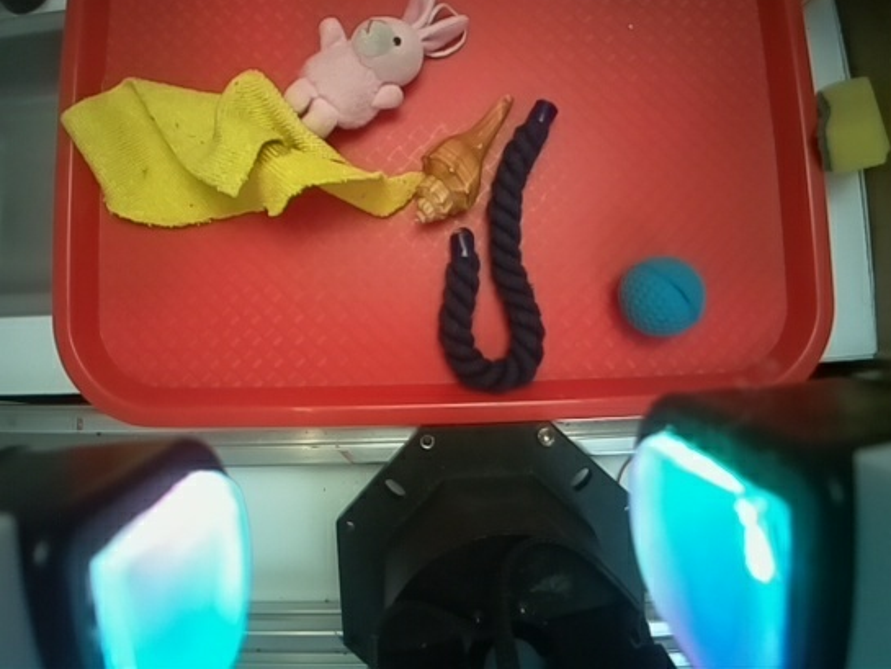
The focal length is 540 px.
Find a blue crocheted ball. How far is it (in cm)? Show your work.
Position in the image: (661, 295)
Endpoints: (618, 297), (705, 297)
Apparent size = 705 - 618 = 87 px
True size ≈ 4.2 cm
Distance from the camera = focal length × true size / apparent size = 540 × 4.2 / 87 = 26.1 cm
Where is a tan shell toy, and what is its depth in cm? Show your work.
Position in the image: (463, 157)
Endpoints: (432, 147), (483, 166)
Apparent size = √((483 - 432)² + (166 - 147)²) = 54 px
True size ≈ 2.8 cm
Distance from the camera = focal length × true size / apparent size = 540 × 2.8 / 54 = 28.0 cm
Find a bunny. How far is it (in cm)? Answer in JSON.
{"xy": [365, 59], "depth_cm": 27.6}
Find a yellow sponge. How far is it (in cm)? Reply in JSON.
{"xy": [852, 125], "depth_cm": 27.4}
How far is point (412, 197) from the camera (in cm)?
29.5
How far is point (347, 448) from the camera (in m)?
0.291
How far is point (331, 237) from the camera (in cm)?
29.5
